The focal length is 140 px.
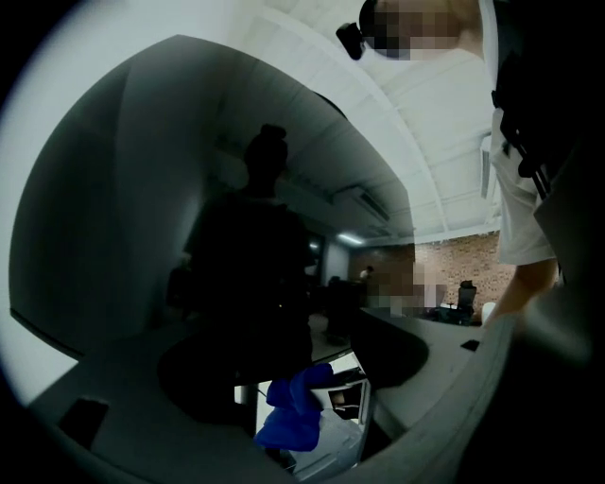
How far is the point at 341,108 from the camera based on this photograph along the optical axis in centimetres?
123.3

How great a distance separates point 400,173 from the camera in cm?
200.6

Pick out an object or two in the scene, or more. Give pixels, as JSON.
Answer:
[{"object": "blue cloth", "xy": [293, 416]}, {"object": "TV screen", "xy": [188, 236]}]

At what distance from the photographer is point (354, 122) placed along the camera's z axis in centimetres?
138.1

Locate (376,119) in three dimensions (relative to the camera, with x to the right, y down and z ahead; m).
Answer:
(0.868, -1.401, 1.272)

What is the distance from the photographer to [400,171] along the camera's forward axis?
1.97 meters

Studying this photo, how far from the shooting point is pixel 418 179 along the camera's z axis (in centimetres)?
197.9

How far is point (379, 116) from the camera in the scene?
4.017ft

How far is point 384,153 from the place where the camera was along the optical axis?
1.73 meters

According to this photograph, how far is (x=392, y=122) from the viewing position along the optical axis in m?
1.23

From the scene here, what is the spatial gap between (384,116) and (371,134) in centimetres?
29.3

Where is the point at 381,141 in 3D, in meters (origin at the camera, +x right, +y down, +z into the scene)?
(1.054, -1.307, 1.551)
